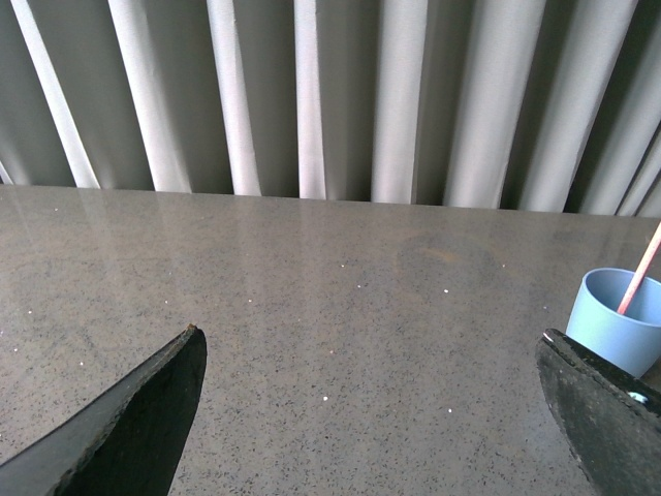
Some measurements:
Going by the picture from the wrist, should the gripper shift up or shift down to point at the blue cup at (627, 340)? down
Do we move right or left to line up with the blue cup at (627, 340)? right
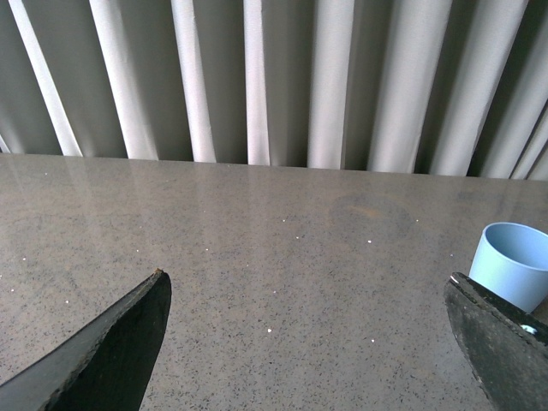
Do we move right or left to line up with the blue cup at (510, 271)? right
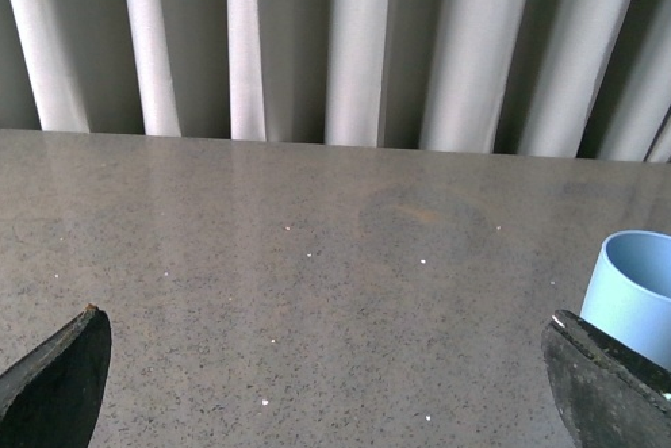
Do we move right or left to line up with the blue cup at (644, 299)? right
